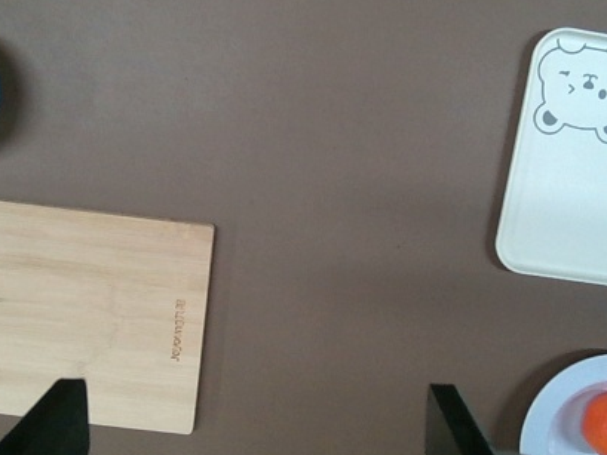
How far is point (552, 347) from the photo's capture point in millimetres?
666

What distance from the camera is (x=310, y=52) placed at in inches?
23.40

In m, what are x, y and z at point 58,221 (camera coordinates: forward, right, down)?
(0.601, -0.259, -0.007)

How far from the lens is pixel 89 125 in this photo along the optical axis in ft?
1.958

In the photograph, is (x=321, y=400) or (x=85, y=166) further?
(x=321, y=400)

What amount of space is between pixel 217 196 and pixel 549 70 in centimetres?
37.9

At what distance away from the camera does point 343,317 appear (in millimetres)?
647

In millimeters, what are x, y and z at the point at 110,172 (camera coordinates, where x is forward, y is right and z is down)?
(606, -206, -59)

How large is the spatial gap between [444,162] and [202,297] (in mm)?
299

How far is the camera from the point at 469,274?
0.645 metres

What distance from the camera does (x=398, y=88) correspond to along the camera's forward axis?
0.605m

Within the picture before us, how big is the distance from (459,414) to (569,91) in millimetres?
570

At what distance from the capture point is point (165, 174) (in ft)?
1.999

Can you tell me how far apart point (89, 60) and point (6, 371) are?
351mm

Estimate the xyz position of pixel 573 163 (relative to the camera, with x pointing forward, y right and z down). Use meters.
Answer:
(0.624, 0.293, -0.070)

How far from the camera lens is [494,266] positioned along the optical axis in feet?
2.114

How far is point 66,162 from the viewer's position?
0.602 m

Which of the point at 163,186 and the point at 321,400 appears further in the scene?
the point at 321,400

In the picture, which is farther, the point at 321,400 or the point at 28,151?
the point at 321,400

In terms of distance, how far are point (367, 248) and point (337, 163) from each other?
0.323 ft

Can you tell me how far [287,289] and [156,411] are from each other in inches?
7.84
